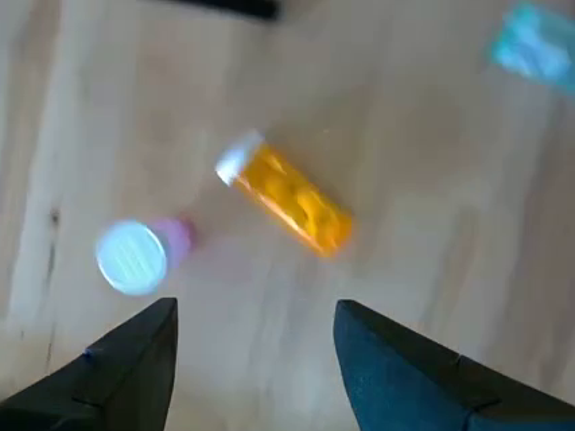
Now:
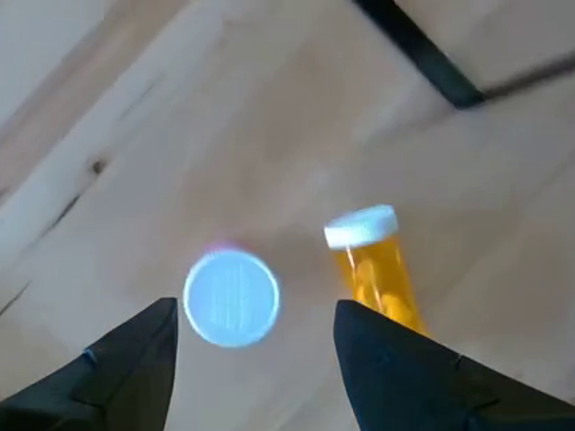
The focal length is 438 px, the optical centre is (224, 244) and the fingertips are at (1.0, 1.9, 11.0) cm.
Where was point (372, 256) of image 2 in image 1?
[270, 172]
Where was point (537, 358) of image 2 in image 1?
[463, 184]
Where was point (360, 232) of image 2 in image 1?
[233, 162]
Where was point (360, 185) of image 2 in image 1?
[235, 123]
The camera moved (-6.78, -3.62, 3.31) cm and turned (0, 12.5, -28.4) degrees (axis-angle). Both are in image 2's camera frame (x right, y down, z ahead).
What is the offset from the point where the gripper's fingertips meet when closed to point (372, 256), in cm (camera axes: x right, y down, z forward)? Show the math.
Same point in image 1: (270, 172)
Lens distortion: small
Without the rotation = (270, 172) rotated by (0, -12.5, 28.4) degrees = (207, 180)
Shift in x = 207 - 372 = -165 px
Pixels from centre = 207 - 224 = -17 px
Depth = (focal length * move right - pixels from centre * move ahead) / shift = (438 * (-6.78) - (-17) * 3.31) / (-165) = (-2969.64 - (-56.27)) / (-165) = -2913.37 / (-165) = 17.7 cm
Right of the camera = (x - centre x) * depth / focal length = (372 - 224) * 17.7 / 438 = 6.0 cm
Down from the camera = (y - centre y) * depth / focal length = (256 - 244) * 17.7 / 438 = 0.5 cm
Offset = (right, down, depth) - fingertips = (6.0, 0.5, 17.7) - (1.0, 1.9, 11.0) = (5.0, -1.4, 6.7) cm
Between the fingers? no
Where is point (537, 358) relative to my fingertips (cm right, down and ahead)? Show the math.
Same point in image 1: (463, 184)
Lens distortion: small
Without the rotation = (463, 184) rotated by (0, -12.5, 28.4) degrees = (354, 278)
Shift in x = 354 - 537 = -183 px
Pixels from centre = 354 - 224 = 130 px
Depth = (focal length * move right - pixels from centre * move ahead) / shift = (438 * (-6.78) - 130 * 3.31) / (-183) = (-2969.64 - 430.3) / (-183) = -3399.94 / (-183) = 18.6 cm
Right of the camera ≈ 13.5 cm
Down from the camera ≈ 4.9 cm
Offset = (right, down, depth) - fingertips = (13.5, 4.9, 18.6) - (1.0, 1.9, 11.0) = (12.5, 3.0, 7.6) cm
Between the fingers? no
